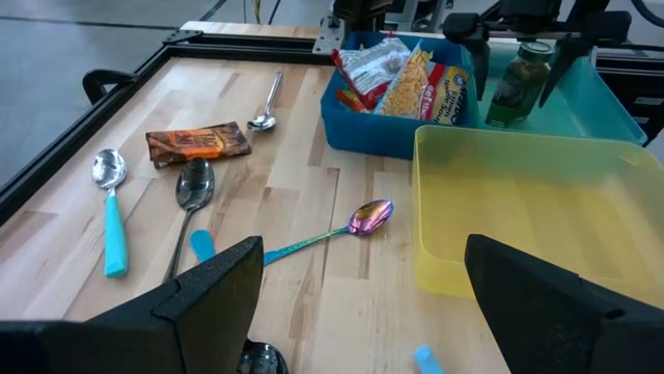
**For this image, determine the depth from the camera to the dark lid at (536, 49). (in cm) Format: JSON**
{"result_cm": 43.6}

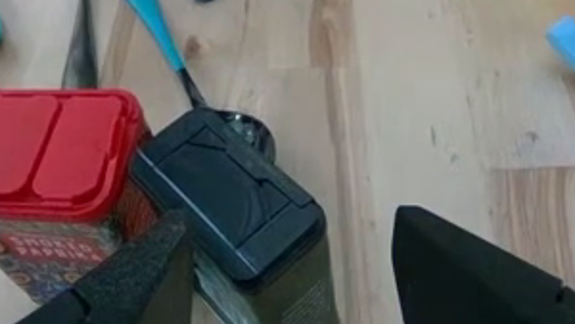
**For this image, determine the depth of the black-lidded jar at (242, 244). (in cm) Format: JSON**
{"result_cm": 15.9}

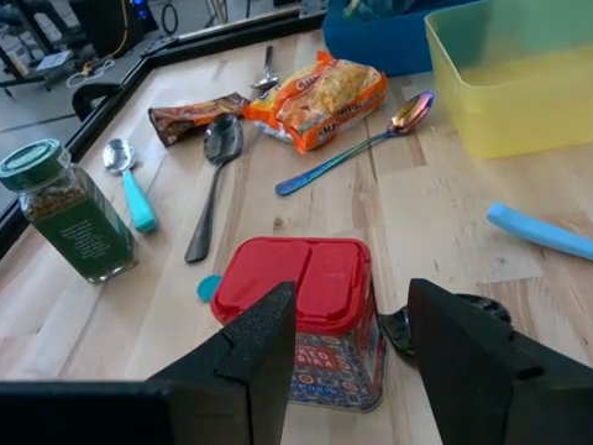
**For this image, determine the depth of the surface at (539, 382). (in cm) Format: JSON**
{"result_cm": 5.4}

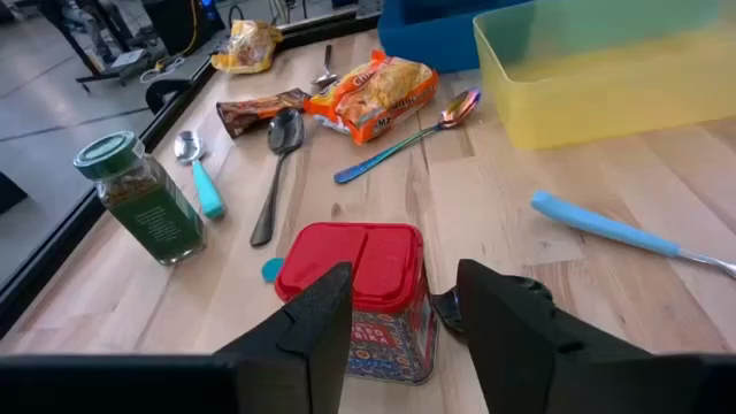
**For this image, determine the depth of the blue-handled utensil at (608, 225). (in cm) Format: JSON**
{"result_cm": 23.6}

